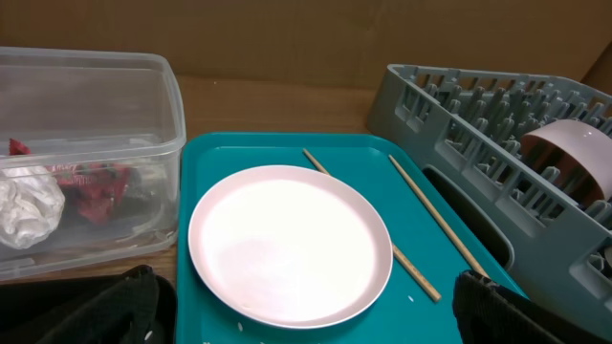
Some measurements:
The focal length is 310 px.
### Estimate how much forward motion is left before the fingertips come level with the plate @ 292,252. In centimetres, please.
The plate @ 292,252: 15.4 centimetres.

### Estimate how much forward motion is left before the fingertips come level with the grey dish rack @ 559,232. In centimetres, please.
The grey dish rack @ 559,232: 15.2 centimetres.

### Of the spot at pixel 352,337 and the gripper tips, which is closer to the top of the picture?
The gripper tips are closer to the top edge than the spot at pixel 352,337.

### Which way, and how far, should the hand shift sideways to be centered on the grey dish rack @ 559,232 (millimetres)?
226 millimetres to the right.

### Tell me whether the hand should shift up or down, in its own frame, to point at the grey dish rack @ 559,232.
You'd move down.

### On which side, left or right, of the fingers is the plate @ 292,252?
Left, as far as I can tell.

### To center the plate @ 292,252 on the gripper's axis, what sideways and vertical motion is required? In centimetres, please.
Go 1.3 centimetres to the left and 12.0 centimetres down.

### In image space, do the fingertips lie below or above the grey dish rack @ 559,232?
In the camera image, the fingertips are below the grey dish rack @ 559,232.

